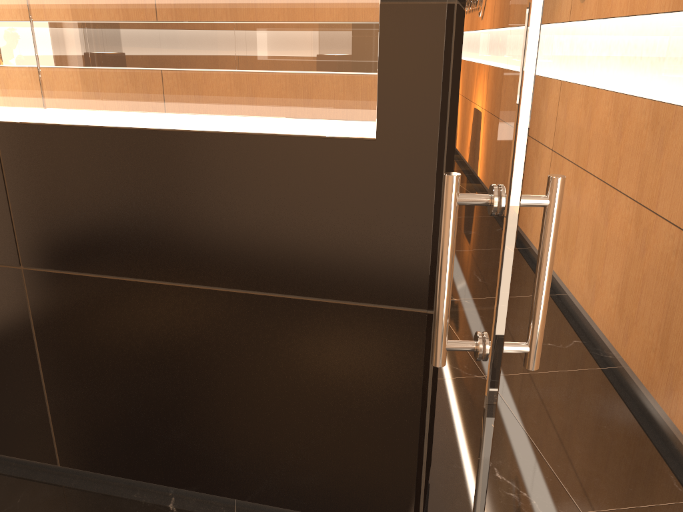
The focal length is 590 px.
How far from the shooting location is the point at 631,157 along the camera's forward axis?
316 cm

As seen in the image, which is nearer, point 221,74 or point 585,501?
point 221,74

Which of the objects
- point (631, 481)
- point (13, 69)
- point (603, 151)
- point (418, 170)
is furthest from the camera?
point (603, 151)

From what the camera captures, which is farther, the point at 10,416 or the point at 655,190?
the point at 655,190

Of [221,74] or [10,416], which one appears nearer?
[221,74]

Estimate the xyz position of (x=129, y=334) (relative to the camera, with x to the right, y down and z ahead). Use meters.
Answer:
(-0.76, 0.28, 2.12)

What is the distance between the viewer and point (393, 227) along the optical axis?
69.1 inches

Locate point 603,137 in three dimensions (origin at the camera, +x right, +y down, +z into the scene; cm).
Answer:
(157, -71, 355)

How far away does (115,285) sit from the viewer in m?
2.07

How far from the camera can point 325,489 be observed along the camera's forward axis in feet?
7.05

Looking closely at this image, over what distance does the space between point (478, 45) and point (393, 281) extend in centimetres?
89

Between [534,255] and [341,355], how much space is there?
3531 millimetres

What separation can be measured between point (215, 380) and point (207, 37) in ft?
3.76

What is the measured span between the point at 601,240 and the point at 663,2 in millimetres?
1326

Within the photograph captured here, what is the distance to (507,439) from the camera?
8.91 feet

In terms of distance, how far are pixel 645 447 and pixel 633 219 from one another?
3.82 feet

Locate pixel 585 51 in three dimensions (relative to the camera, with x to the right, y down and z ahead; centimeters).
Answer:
(161, -135, 390)

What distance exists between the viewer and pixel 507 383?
10.4 feet

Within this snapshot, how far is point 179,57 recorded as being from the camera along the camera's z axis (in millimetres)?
1741

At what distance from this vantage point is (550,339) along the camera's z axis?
3.63 metres

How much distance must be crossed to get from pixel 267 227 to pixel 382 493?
1.03 metres

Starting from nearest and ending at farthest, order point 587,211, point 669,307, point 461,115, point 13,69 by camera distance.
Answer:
1. point 461,115
2. point 13,69
3. point 669,307
4. point 587,211

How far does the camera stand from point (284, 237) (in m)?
1.85
